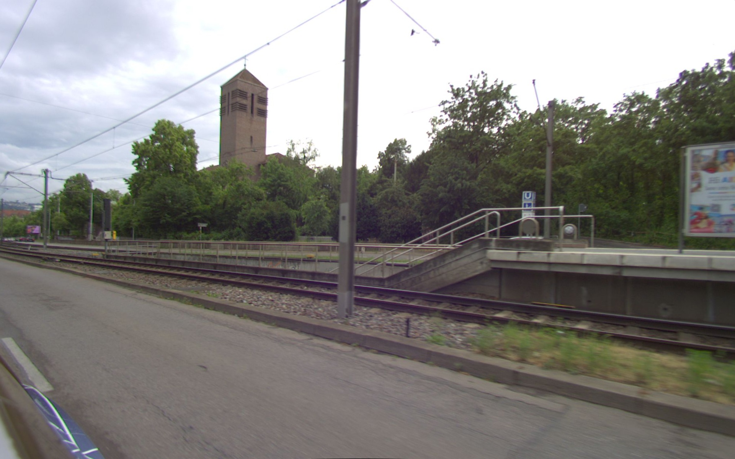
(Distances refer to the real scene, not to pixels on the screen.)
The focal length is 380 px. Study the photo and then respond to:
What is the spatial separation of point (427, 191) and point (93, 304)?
24044 millimetres

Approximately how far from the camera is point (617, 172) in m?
36.0

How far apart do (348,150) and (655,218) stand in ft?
119

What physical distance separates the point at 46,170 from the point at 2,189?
12.5ft

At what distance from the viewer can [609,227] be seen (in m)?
34.7

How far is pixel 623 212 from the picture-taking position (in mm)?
34404

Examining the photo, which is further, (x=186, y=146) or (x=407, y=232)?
(x=186, y=146)

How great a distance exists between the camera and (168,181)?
52.4 metres

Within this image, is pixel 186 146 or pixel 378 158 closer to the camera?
pixel 378 158

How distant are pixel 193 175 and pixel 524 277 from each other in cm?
5685

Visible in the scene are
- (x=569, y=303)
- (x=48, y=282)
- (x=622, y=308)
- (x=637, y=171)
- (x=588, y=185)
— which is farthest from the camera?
(x=588, y=185)

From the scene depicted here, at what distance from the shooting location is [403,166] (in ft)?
185

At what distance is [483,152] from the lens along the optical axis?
37189 millimetres

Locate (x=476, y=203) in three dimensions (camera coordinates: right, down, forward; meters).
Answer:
(8.79, -1.85, 29.28)

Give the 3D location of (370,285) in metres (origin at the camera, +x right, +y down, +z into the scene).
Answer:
(0.26, 1.56, 10.71)

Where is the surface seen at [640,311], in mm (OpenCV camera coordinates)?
(5190, 1511, 7106)

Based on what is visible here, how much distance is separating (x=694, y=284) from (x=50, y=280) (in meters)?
18.1

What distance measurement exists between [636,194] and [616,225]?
7.41 metres

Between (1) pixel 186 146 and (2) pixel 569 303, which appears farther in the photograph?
(1) pixel 186 146

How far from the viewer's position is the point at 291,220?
41.8 meters

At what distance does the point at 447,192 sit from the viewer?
30458mm

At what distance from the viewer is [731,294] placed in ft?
20.9

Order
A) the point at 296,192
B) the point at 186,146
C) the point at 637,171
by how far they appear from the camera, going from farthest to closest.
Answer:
the point at 186,146, the point at 296,192, the point at 637,171
